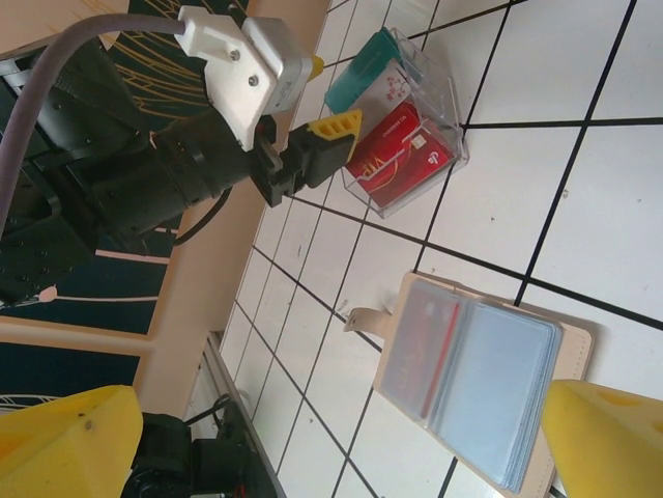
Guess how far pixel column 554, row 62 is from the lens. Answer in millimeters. 272 millimeters
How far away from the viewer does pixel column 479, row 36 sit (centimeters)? 34.1 centimeters
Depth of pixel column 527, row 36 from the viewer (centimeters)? 29.6 centimeters
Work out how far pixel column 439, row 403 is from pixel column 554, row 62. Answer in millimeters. 242 millimeters
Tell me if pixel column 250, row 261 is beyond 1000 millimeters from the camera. Nope
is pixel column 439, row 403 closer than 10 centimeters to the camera Nope
